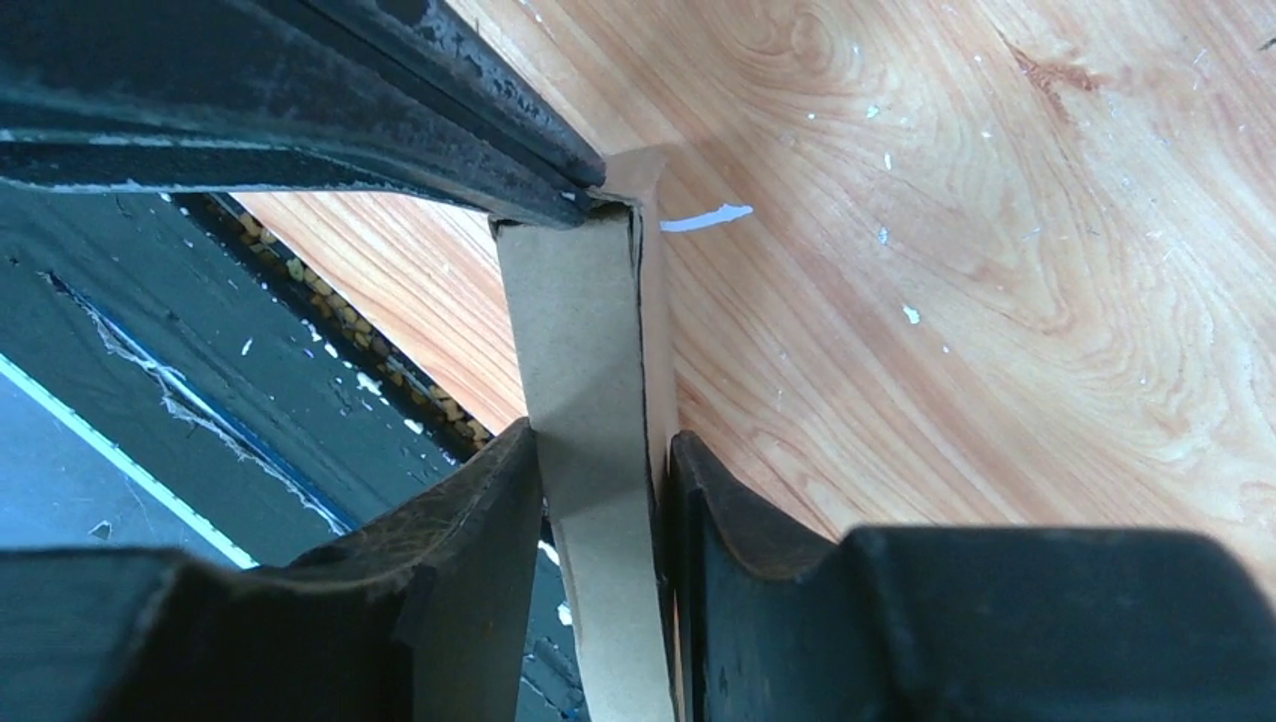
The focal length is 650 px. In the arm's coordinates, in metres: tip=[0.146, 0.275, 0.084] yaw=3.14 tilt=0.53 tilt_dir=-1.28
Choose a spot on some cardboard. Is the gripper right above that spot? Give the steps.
Cardboard: at (583, 274)
Where the gripper would land: (605, 435)
Gap right in the image ≈ 0.002 m
Gap up in the image ≈ 0.043 m
Image right, in the arm's axes = (cos(yaw), sin(yaw)) = (cos(3.14), sin(3.14)) = (-1.000, 0.002)
Image up, in the arm's axes = (-sin(yaw), cos(yaw)) = (-0.002, -1.000)
Move = gap right * image right + gap up * image up = 0.002 * (-1.000, 0.002) + 0.043 * (-0.002, -1.000) = (-0.002, -0.043) m
New position = tip + move = (0.146, 0.275) + (-0.002, -0.043) = (0.144, 0.232) m
Distance to move = sqrt((-0.002)^2 + (-0.043)^2) = 0.043 m
Lined up (within 0.02 m)? 0.043 >= 0.02, so no
